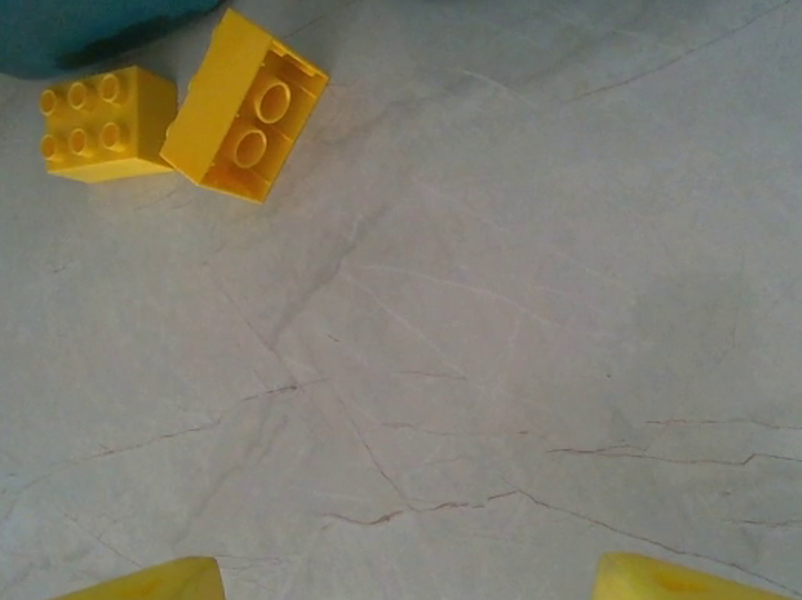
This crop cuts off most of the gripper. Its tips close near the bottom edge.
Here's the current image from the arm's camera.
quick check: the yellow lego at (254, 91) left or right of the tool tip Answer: Left
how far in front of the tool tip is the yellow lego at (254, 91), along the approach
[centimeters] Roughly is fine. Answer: 13 cm
